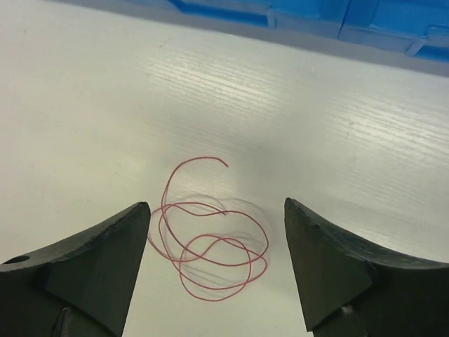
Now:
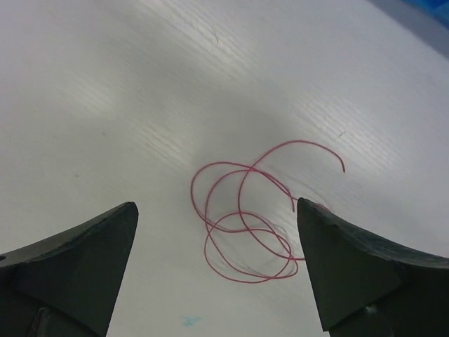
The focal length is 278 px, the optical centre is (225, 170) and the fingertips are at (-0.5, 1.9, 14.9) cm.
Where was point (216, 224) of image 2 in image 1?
[181, 258]
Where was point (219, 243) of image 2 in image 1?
[190, 273]
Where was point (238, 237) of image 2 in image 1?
[204, 262]
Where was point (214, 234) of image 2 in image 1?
[183, 268]
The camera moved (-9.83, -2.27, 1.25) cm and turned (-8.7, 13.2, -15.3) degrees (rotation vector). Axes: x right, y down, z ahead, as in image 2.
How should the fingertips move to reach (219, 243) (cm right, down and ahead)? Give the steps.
In image 1: (190, 273)
Lens distortion: small
With the camera's turn undone = (190, 273) rotated by (8.7, -13.2, 15.3) degrees = (104, 211)
Parallax in x = 104 - 219 = -115 px
Pixels from centre = 104 - 225 = -121 px
Depth = (focal length × move right - pixels from centre × move ahead) / parallax = (278 × (-9.83) - (-121) × 1.25) / (-115) = (-2732.74 - (-151.25)) / (-115) = -2581.49 / (-115) = 22.4 cm
Right of the camera = (x - centre x) × depth / focal length = (219 - 225) × 22.4 / 278 = -0.5 cm
Down from the camera = (y - centre y) × depth / focal length = (243 - 170) × 22.4 / 278 = 5.9 cm
From the fingertips = (right, down, depth) - fingertips = (-0.5, 5.9, 22.4) - (-0.5, 1.9, 14.9) = (0.0, 4.0, 7.5) cm
Would the fingertips close on that exact spot? no
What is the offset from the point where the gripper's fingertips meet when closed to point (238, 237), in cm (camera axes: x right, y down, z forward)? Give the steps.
In image 1: (204, 262)
Lens distortion: small
With the camera's turn undone = (204, 262) rotated by (8.7, -13.2, 15.3) degrees = (121, 204)
Parallax in x = 121 - 238 = -117 px
Pixels from centre = 121 - 225 = -104 px
Depth = (focal length × move right - pixels from centre × move ahead) / parallax = (278 × (-9.83) - (-104) × 1.25) / (-117) = (-2732.74 - (-130)) / (-117) = -2602.74 / (-117) = 22.2 cm
Right of the camera = (x - centre x) × depth / focal length = (238 - 225) × 22.2 / 278 = 1.0 cm
Down from the camera = (y - centre y) × depth / focal length = (237 - 170) × 22.2 / 278 = 5.4 cm
From the fingertips = (right, down, depth) - fingertips = (1.0, 5.4, 22.2) - (-0.5, 1.9, 14.9) = (1.5, 3.5, 7.3) cm
Would the fingertips close on that exact spot? no
